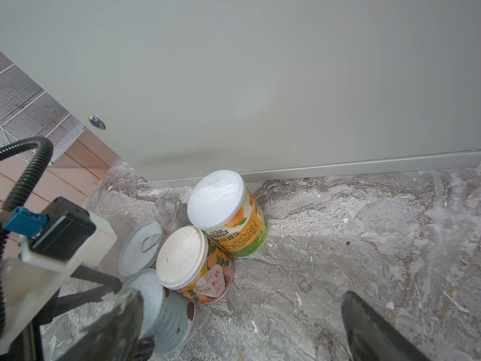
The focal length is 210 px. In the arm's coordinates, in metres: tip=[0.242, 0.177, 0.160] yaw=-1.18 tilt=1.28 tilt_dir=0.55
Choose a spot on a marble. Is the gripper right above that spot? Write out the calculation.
Marble: at (441, 242)
Spot straight below the gripper: (316, 351)
Error right in the picture ≈ 0.132 m
Error up in the picture ≈ 0.068 m
Picture right, in the arm's axes = (cos(yaw), sin(yaw)) = (cos(-1.18), sin(-1.18)) = (0.381, -0.925)
Picture up, in the arm's axes = (-sin(yaw), cos(yaw)) = (0.925, 0.381)
Move = error right * picture right + error up * picture up = 0.132 * (0.381, -0.925) + 0.068 * (0.925, 0.381) = (0.113, -0.096) m
Goal = tip + move = (0.242, 0.177) + (0.113, -0.096) = (0.355, 0.081) m
Length of the move = sqrt(0.113^2 + (-0.096)^2) = 0.148 m
Lined up (within 0.02 m)? 0.148 >= 0.02, so no
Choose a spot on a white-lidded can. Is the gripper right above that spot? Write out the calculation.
White-lidded can: at (169, 313)
Spot straight below the gripper: (316, 351)
Error right in the picture ≈ -0.138 m
Error up in the picture ≈ 0.035 m
Picture right, in the arm's axes = (cos(yaw), sin(yaw)) = (cos(-1.18), sin(-1.18)) = (0.381, -0.925)
Picture up, in the arm's axes = (-sin(yaw), cos(yaw)) = (0.925, 0.381)
Move = error right * picture right + error up * picture up = -0.138 * (0.381, -0.925) + 0.035 * (0.925, 0.381) = (-0.020, 0.141) m
Goal = tip + move = (0.242, 0.177) + (-0.020, 0.141) = (0.222, 0.318) m
Length of the move = sqrt((-0.020)^2 + 0.141^2) = 0.142 m
Lined up (within 0.02 m)? 0.142 >= 0.02, so no
